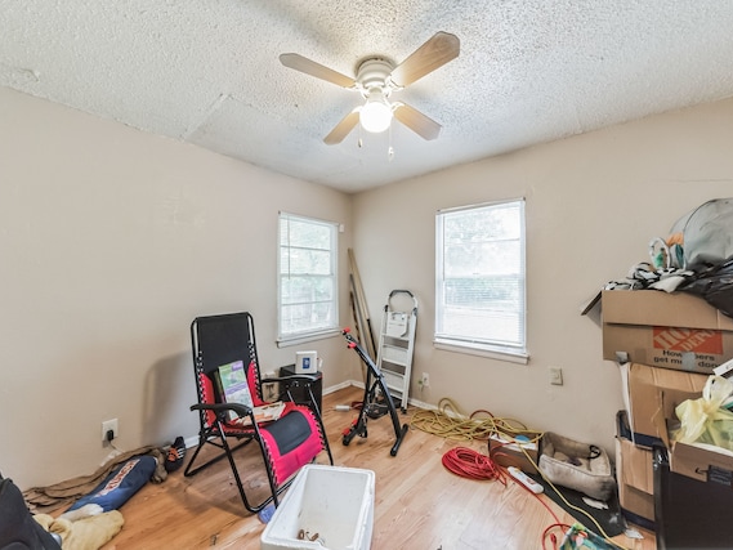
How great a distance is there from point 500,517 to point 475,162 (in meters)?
2.56

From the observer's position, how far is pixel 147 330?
7.18ft

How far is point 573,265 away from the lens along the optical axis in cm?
222

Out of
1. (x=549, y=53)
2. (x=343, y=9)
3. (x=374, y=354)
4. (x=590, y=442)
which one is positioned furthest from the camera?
(x=374, y=354)

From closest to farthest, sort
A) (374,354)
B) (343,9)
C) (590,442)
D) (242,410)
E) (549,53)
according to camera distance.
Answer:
(343,9) < (549,53) < (242,410) < (590,442) < (374,354)

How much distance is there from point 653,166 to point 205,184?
320 cm

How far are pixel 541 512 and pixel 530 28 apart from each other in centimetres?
239

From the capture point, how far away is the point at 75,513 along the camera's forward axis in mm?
1589

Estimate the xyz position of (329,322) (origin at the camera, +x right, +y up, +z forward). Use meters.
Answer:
(-0.43, -0.55, 3.53)

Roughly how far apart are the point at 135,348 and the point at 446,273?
8.41 feet

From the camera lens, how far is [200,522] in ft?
5.37

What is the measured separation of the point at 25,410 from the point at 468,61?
3030 mm

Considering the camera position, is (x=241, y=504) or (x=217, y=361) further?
(x=217, y=361)

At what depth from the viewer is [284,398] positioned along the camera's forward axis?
239 centimetres

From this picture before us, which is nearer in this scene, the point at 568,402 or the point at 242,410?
the point at 242,410

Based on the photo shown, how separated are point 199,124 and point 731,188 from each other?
331cm

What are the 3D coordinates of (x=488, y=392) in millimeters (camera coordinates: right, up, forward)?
(1053, -1008, 2614)

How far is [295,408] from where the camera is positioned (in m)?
2.07

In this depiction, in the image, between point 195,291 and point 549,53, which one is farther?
point 195,291

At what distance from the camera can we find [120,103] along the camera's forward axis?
1.88m

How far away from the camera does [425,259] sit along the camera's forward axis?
10.1ft

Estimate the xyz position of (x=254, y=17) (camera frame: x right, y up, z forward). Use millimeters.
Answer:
(-463, 1066, 1273)

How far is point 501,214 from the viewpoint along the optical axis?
2612mm
